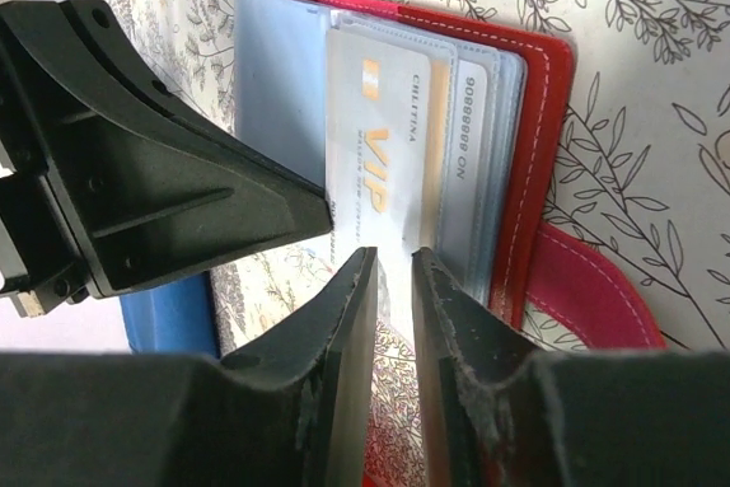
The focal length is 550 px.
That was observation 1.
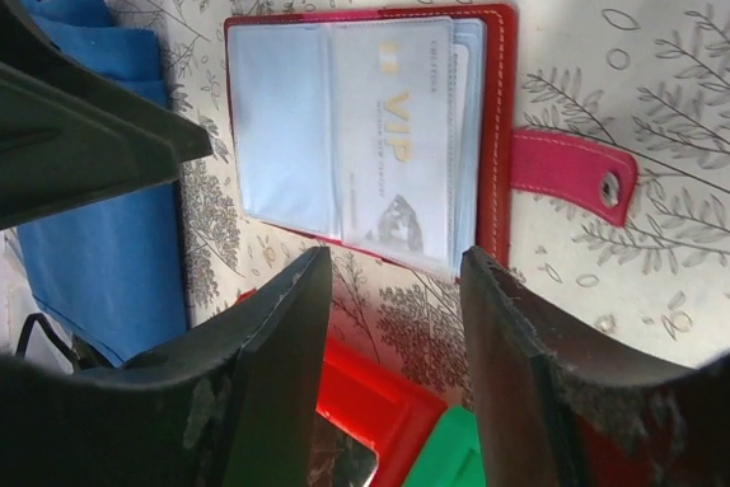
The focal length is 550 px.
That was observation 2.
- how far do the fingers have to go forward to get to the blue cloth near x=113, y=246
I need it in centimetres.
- The blue cloth near x=113, y=246: 11.6cm.
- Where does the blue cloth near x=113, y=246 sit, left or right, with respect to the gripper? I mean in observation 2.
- That's left.
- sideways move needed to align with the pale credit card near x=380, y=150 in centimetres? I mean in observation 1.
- Something like 0.4cm left.
